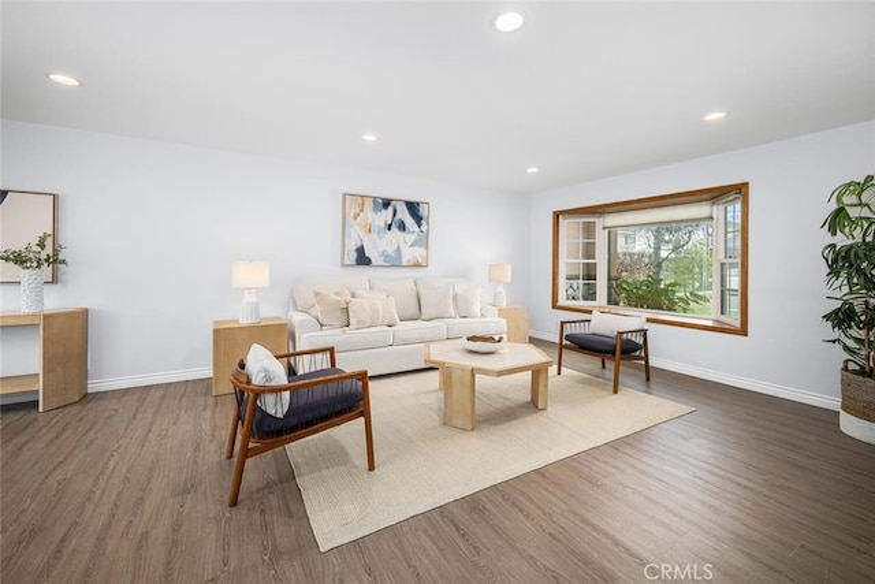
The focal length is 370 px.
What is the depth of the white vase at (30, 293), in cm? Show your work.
Edge pixels: (31, 268), (33, 313)
True size ~ 36.3 cm
Size in pixels = sqrt((33 - 31)**2 + (313 - 268)**2) = 45 px
Depth = focal length * true size / size in pixels = 370 * 36.3 / 45 = 298.5 cm
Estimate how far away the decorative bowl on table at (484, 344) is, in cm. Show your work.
Edge pixels: (463, 344), (504, 345)
True size ~ 35.5 cm
Size in pixels = sqrt((504 - 463)**2 + (345 - 344)**2) = 41 px
Depth = focal length * true size / size in pixels = 370 * 35.5 / 41 = 320.4 cm
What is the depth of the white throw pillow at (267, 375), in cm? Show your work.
Edge pixels: (254, 343), (281, 418)
True size ~ 41.0 cm
Size in pixels = sqrt((281 - 254)**2 + (418 - 343)**2) = 80 px
Depth = focal length * true size / size in pixels = 370 * 41.0 / 80 = 189.6 cm
